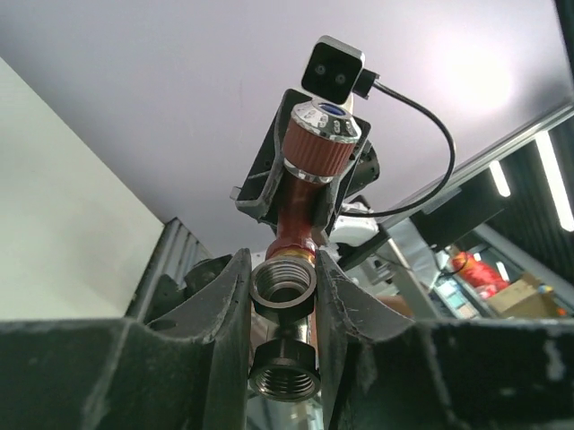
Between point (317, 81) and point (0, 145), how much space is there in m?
0.455

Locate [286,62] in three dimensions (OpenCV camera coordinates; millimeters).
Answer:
(-6, -305, 692)

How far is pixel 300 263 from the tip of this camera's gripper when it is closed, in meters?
0.007

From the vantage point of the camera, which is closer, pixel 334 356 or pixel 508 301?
pixel 334 356

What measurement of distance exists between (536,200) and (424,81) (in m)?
3.789

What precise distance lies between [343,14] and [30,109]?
57.7 centimetres

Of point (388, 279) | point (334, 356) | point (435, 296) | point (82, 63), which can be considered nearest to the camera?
point (334, 356)

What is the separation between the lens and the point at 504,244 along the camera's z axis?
4562 millimetres

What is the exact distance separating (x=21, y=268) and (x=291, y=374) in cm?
40.5

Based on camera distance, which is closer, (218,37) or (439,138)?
(218,37)

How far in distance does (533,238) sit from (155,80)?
4.852 m

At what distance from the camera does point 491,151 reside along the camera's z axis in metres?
0.814

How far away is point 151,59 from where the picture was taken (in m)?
0.663

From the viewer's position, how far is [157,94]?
69.1cm

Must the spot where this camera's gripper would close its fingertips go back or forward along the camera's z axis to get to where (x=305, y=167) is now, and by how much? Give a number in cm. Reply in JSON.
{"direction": "forward", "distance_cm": 3.3}

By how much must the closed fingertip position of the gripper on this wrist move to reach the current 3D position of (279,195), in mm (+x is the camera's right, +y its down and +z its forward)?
(-4, -30, 46)

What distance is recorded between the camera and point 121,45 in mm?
645

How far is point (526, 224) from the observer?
4.187 meters

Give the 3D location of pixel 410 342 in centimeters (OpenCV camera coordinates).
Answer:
(1.2, 1.3, 3.5)

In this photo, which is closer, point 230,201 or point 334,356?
point 334,356

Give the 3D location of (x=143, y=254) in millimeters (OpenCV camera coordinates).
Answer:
(-261, 70, 618)

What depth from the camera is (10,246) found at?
39.4 cm

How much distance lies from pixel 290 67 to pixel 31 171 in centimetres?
48.2

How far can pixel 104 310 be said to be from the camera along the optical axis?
1.522ft

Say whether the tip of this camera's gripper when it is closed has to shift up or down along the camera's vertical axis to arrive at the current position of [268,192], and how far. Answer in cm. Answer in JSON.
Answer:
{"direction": "up", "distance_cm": 3.2}

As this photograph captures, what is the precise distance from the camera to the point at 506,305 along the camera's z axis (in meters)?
3.850

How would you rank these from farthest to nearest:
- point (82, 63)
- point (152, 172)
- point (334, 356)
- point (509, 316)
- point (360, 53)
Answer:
point (509, 316) > point (152, 172) > point (82, 63) > point (360, 53) > point (334, 356)
